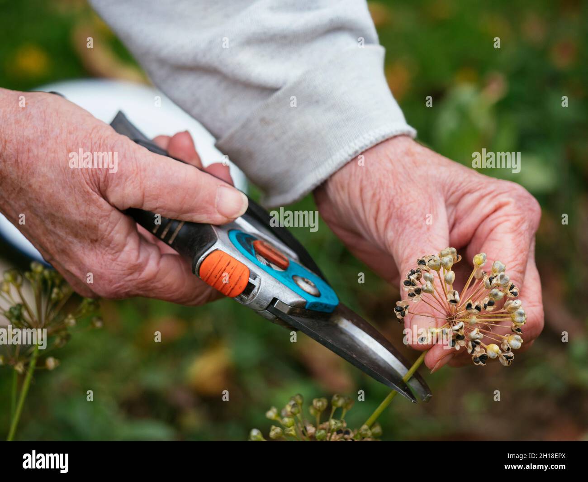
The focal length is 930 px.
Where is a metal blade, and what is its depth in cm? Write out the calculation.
Location: (358, 346)
Opposite edges: (278, 301), (430, 391)
Size in the image = sqrt((430 - 278)^2 + (391 - 301)^2) = 177 px
True size ≈ 8.3 cm
Depth = focal length * true size / size in the image = 930 * 8.3 / 177 = 43.6 cm
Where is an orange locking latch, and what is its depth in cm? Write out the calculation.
Location: (225, 273)
Opposite edges: (204, 260), (245, 287)
Size in the image = sqrt((245 - 204)^2 + (287 - 260)^2) = 49 px
True size ≈ 2.3 cm
Depth = focal length * true size / size in the image = 930 * 2.3 / 49 = 43.7 cm
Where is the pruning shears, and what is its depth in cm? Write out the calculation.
Location: (277, 281)
Opposite edges: (111, 123), (428, 397)
Size in the image = sqrt((428 - 111)^2 + (397 - 123)^2) = 419 px
True size ≈ 19.9 cm
Depth = focal length * true size / size in the image = 930 * 19.9 / 419 = 44.2 cm
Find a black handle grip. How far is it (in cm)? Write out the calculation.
Location: (195, 231)
Opposite edges: (111, 123), (325, 280)
Size in the image = sqrt((325 - 111)^2 + (280 - 123)^2) = 265 px
True size ≈ 13.1 cm
Depth = focal length * true size / size in the image = 930 * 13.1 / 265 = 46.0 cm
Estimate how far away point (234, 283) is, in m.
0.429
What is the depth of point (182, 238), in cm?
45.6
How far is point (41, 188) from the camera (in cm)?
44.3
